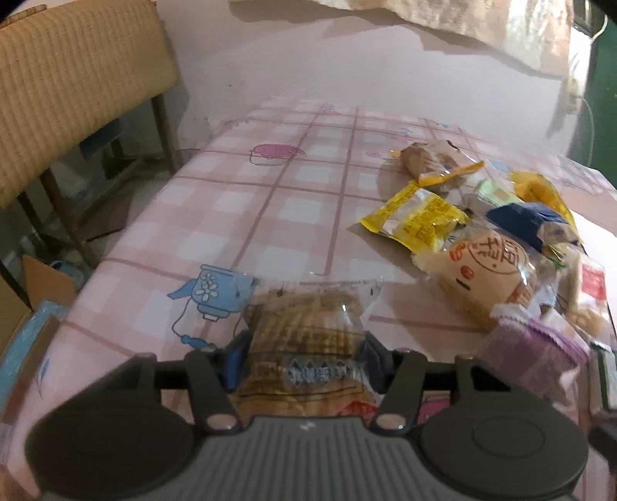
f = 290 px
Q1. How far is point (x=346, y=107) located from point (x=129, y=88)? [cm]
A1. 61.7 cm.

Q2. So how far away from us is point (x=541, y=146) in this picture? [cm]
A2. 80.8 cm.

Q3. At what distance from the camera does point (x=507, y=361) appear? [cm]
A3. 11.9 cm.

Q4. Which is nearer to the camera, would you say: point (x=346, y=107) or point (x=451, y=112)?
A4. Point (x=346, y=107).

Q5. depth of point (x=129, y=88)
[cm]
A5. 57.1 cm.

